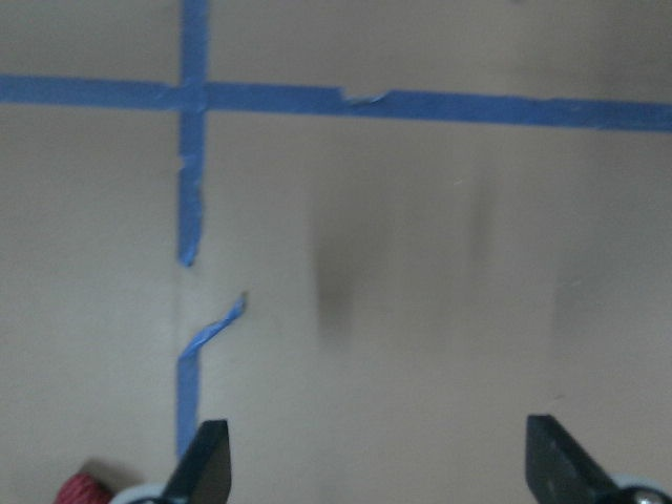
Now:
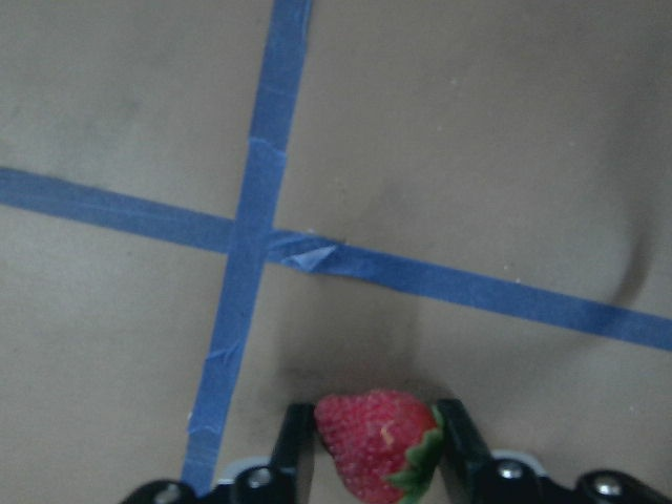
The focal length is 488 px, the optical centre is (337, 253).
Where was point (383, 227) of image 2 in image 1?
out of view
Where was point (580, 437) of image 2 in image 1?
out of view
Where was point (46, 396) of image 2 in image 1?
out of view
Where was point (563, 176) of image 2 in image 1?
out of view
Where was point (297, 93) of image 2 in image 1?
out of view
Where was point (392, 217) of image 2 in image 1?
out of view
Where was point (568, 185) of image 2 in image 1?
out of view
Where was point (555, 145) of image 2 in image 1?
out of view
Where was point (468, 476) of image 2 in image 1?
on the gripper
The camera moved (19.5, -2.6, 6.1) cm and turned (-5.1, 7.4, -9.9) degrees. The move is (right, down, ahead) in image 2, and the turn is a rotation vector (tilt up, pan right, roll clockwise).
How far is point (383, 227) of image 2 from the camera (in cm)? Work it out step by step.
Same point in image 1: out of view, so can't triangulate
Depth ≈ 13.5 cm
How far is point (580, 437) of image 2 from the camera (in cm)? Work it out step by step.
Same point in image 1: out of view, so can't triangulate
Depth ≈ 15.8 cm
